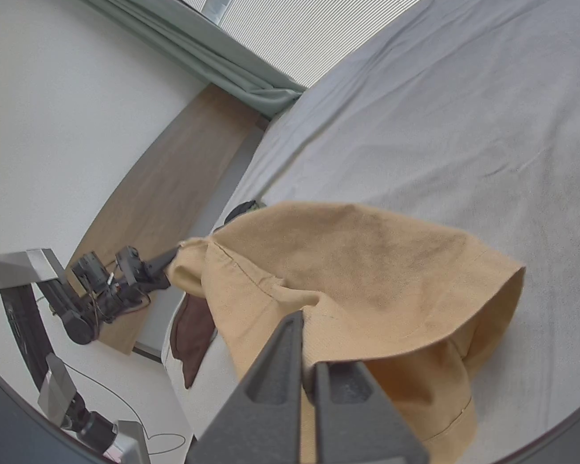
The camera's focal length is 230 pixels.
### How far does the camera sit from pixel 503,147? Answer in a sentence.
The camera sees pixel 503,147 at a depth of 16.3 centimeters.

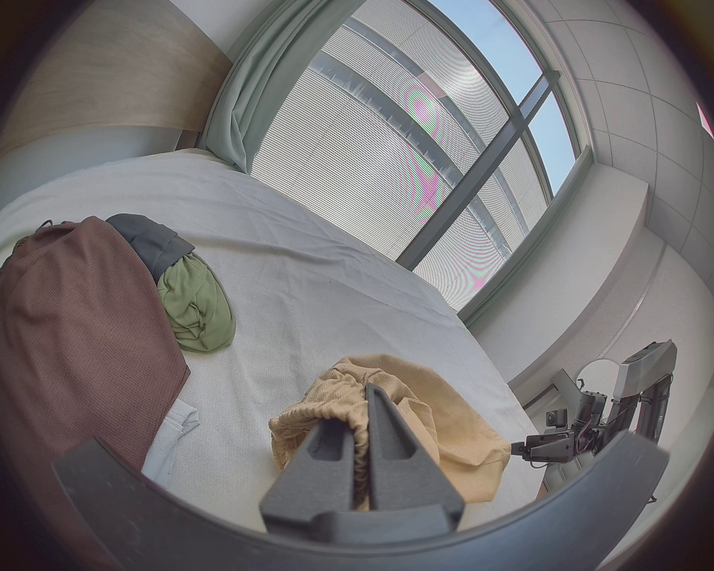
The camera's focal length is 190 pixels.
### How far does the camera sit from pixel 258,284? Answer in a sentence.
The camera sees pixel 258,284 at a depth of 33.6 centimeters.

